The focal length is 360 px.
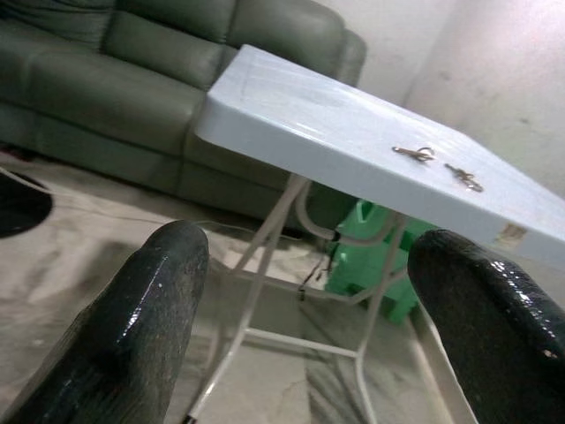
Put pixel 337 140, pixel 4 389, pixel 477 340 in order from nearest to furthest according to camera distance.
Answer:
pixel 477 340
pixel 337 140
pixel 4 389

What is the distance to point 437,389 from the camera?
111.6 cm

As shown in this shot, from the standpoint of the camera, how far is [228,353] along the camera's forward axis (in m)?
0.835

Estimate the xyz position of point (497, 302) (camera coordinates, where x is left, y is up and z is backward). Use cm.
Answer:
(-4.0, -1.7, -6.7)

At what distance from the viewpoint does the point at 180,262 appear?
76 millimetres

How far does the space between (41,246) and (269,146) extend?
94.9 cm

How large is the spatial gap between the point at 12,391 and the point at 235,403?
46.2 centimetres

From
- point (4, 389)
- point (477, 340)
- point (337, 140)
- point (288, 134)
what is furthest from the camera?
point (4, 389)

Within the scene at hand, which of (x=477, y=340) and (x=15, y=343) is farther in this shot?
(x=15, y=343)

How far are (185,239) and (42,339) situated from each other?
3.106 ft

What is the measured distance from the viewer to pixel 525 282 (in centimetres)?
6.8

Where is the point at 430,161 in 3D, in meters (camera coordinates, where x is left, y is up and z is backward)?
(-0.208, 0.073, -0.510)

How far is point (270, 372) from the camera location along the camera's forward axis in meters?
0.940

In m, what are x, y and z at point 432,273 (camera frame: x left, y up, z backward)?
(-0.038, -0.016, -0.091)

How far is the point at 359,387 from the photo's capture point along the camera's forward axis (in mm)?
902

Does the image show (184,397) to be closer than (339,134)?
No

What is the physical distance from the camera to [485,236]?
16.41 inches

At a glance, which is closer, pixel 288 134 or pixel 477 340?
pixel 477 340

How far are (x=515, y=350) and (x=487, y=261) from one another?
0.019m

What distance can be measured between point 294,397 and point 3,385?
640mm

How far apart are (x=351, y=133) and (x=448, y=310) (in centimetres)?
40.9

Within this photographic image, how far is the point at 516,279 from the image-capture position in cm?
6.9

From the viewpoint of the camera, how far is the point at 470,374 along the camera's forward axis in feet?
0.244
